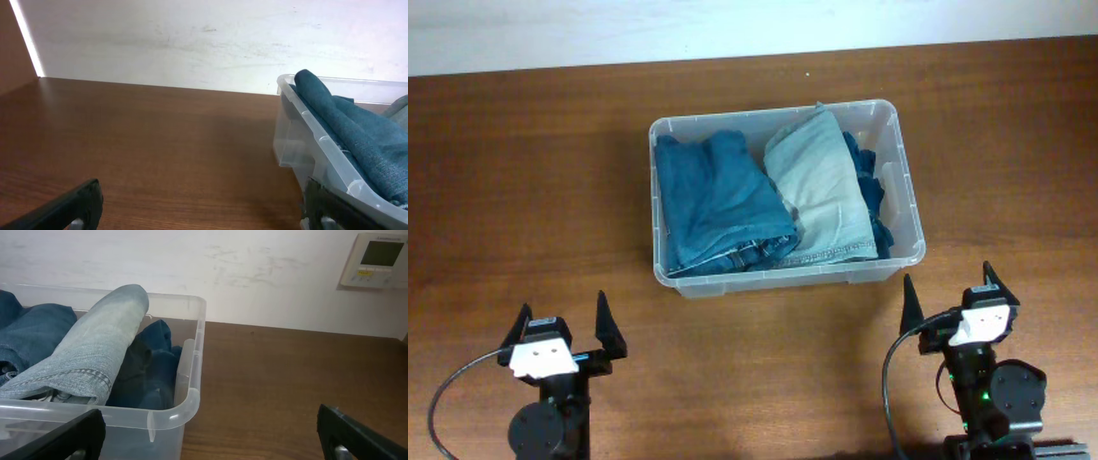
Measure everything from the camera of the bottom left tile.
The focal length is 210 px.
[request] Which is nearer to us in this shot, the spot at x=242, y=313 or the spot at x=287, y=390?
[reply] the spot at x=287, y=390
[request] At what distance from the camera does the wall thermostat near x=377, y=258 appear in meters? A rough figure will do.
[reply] 0.51 meters
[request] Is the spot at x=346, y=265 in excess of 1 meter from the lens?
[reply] no
